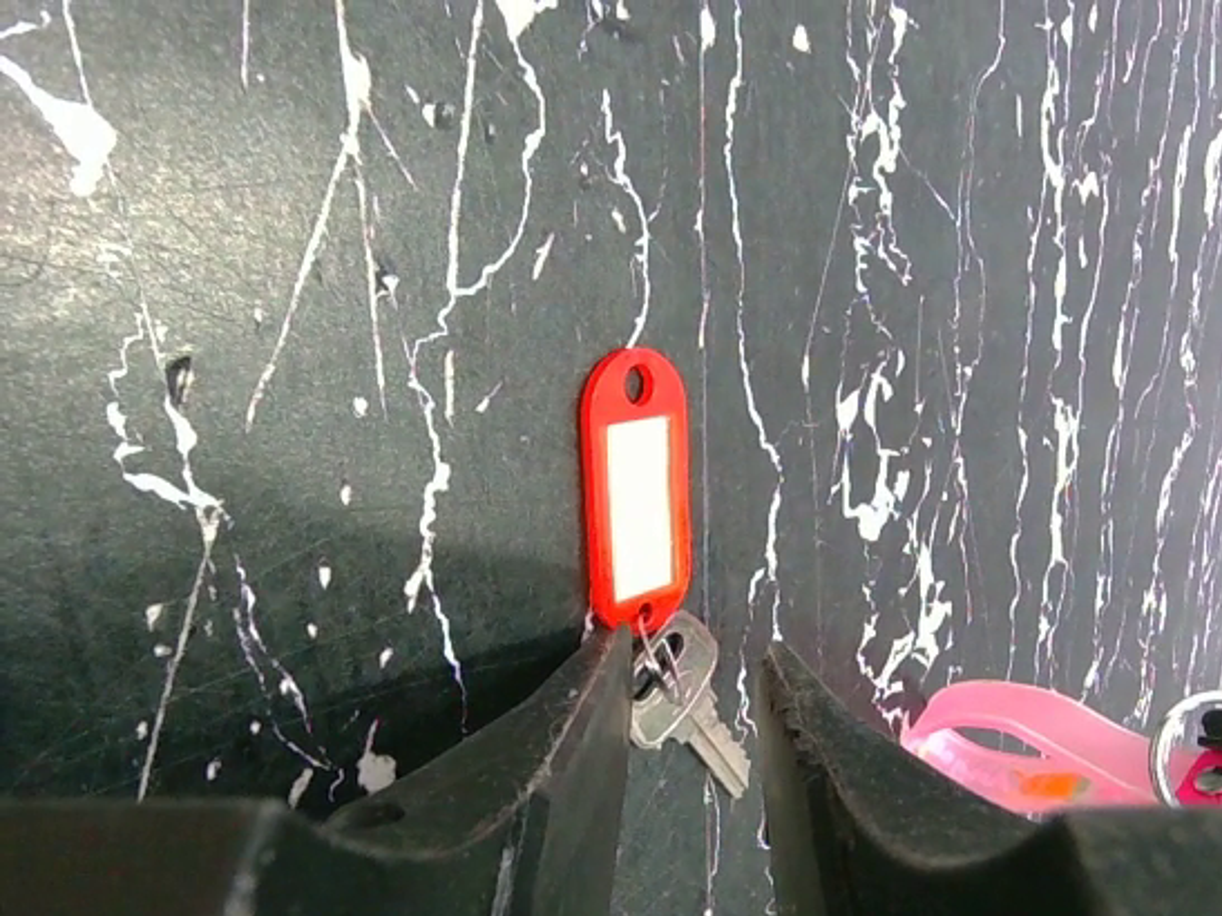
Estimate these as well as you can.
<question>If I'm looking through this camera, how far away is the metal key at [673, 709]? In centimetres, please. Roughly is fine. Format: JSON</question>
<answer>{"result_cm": 17}</answer>
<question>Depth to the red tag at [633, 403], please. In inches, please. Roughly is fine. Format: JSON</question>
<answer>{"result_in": 6}</answer>
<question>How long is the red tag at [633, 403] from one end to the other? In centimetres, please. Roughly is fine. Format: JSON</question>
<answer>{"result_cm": 5}</answer>
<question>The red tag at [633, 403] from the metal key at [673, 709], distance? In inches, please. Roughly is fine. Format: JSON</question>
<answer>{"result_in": 2}</answer>
